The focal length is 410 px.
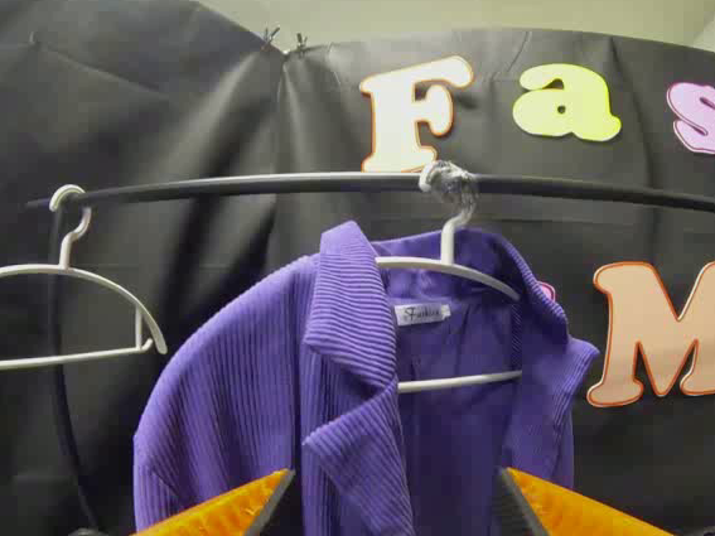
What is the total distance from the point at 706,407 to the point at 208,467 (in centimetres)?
75.6

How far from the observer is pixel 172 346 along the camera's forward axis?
0.62 metres

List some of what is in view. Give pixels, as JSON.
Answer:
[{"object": "purple shirt", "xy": [362, 460]}]

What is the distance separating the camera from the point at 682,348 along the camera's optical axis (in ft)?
1.61

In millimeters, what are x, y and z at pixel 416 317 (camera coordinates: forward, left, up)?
(283, -42, -40)

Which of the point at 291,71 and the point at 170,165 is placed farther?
the point at 291,71

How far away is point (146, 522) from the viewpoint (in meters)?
0.12

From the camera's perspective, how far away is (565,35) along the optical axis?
0.71 metres

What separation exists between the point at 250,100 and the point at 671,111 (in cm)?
96.5

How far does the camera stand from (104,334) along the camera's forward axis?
511mm

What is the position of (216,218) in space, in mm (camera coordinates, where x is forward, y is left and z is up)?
(750, 277, 110)

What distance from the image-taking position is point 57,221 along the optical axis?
0.29 m

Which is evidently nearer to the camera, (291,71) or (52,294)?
(52,294)

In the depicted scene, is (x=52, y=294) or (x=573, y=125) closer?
(x=52, y=294)

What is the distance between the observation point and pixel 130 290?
0.56 meters

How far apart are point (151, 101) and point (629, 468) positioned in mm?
1148

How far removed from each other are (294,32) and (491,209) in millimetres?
975

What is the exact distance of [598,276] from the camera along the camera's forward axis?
1.899 feet
